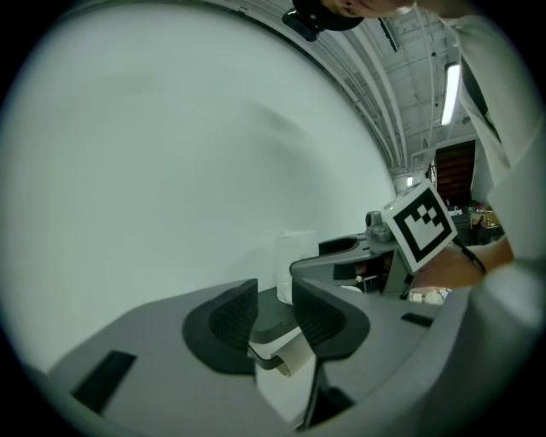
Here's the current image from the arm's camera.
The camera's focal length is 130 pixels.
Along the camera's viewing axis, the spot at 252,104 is 25.7 cm out.
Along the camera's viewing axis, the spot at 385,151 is 182.8 cm out.
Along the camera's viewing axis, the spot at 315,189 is 35.0 cm out.
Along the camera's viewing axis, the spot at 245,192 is 22.1 cm out.
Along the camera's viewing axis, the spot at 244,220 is 21.4 cm out.
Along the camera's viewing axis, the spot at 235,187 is 21.1 cm out.
